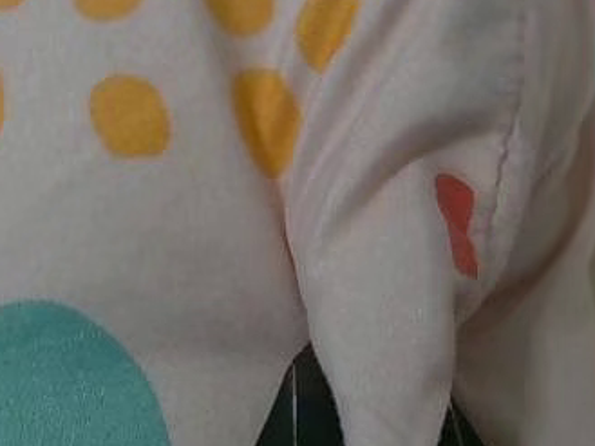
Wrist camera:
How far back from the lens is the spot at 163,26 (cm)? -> 12.1
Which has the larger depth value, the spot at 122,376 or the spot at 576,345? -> spot at 576,345
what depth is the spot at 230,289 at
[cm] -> 11.0
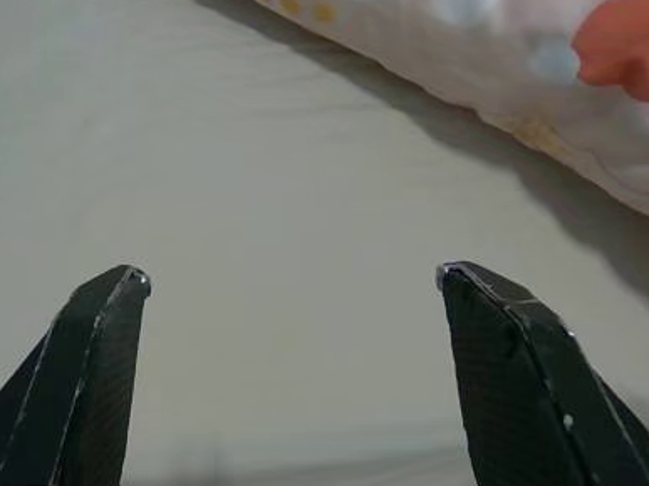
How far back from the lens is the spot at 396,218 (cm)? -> 41.2
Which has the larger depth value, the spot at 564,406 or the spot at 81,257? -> spot at 81,257
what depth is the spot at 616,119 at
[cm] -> 33.5
